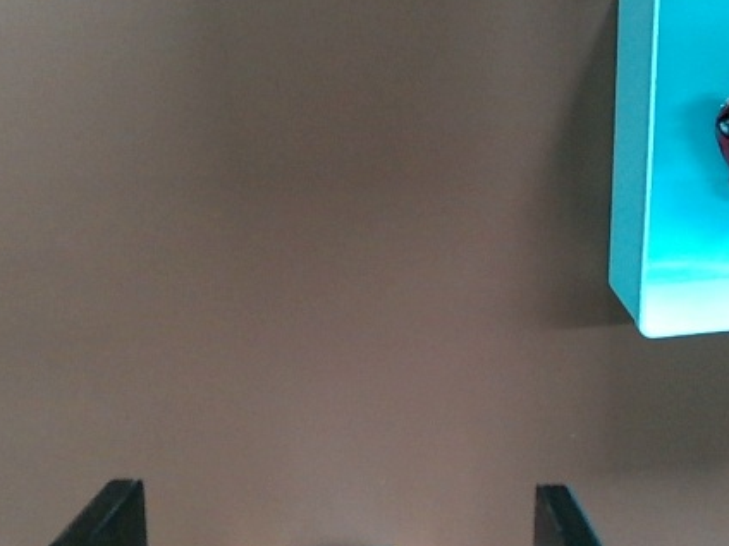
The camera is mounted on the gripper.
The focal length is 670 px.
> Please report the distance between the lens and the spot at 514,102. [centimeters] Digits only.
61.7
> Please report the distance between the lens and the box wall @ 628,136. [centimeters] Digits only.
58.7
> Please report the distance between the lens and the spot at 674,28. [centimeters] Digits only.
59.8
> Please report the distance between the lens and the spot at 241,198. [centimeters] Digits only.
64.1
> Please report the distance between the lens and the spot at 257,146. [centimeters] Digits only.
62.6
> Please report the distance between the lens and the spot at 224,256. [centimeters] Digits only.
66.1
